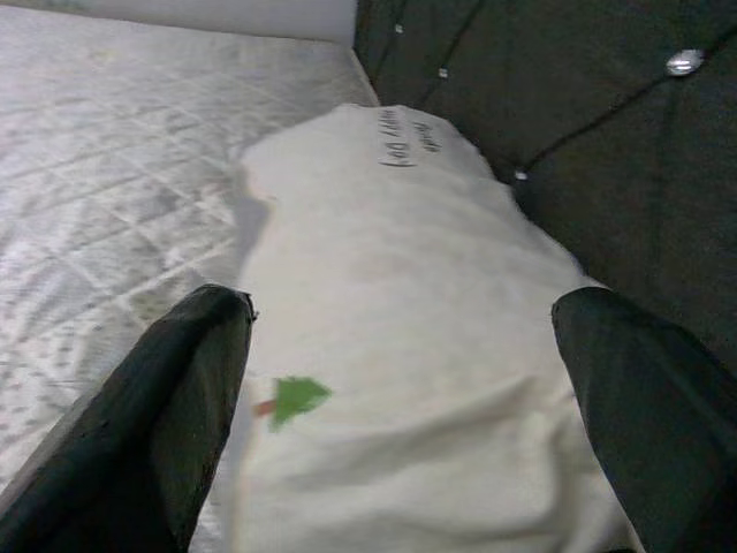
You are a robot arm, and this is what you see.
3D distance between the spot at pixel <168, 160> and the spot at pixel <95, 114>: 0.20 m.
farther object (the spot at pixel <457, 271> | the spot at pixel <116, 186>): The spot at pixel <116, 186>.
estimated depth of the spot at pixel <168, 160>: 0.74 m.
